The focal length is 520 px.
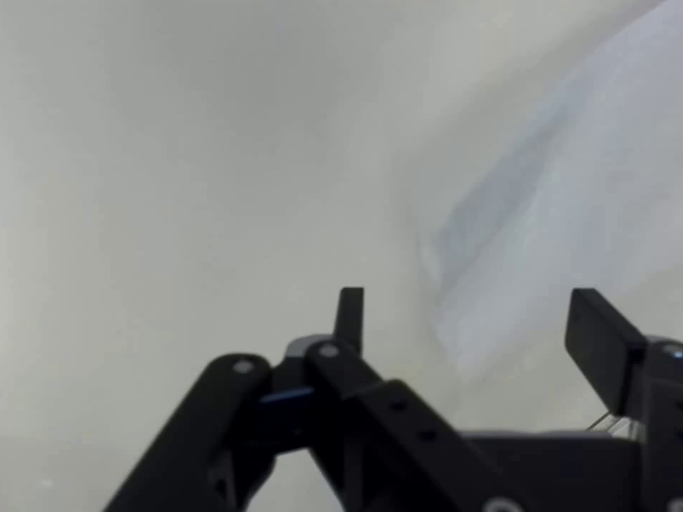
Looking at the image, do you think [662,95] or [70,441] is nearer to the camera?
[662,95]

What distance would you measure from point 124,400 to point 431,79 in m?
0.315

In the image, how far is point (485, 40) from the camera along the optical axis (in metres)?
0.223

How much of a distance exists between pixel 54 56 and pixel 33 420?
30.0cm

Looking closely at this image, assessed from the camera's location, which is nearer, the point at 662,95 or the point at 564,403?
the point at 662,95

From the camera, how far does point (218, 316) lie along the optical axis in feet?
1.096

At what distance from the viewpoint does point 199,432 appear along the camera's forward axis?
0.094m

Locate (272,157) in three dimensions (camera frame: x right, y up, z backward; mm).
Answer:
(-33, 48, -258)

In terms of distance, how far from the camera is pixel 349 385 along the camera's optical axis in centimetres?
10.4

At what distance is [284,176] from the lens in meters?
0.266

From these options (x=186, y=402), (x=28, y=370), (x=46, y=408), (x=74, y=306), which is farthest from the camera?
(x=46, y=408)

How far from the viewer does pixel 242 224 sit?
0.285 metres

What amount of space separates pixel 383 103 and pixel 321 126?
3.1cm

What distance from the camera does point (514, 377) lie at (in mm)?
399

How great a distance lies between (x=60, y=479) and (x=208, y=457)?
0.475 metres

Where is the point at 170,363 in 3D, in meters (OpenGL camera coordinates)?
(-0.117, -0.074, -0.365)

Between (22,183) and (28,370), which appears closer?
(22,183)

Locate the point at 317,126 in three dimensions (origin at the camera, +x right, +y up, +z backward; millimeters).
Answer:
(-11, 61, -247)

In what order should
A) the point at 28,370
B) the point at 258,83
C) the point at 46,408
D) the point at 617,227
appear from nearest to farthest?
the point at 258,83 < the point at 617,227 < the point at 28,370 < the point at 46,408

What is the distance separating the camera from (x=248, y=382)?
0.108m

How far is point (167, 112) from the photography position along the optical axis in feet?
0.787

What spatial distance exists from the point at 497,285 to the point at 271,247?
14.4cm

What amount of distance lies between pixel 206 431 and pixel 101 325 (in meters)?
0.273
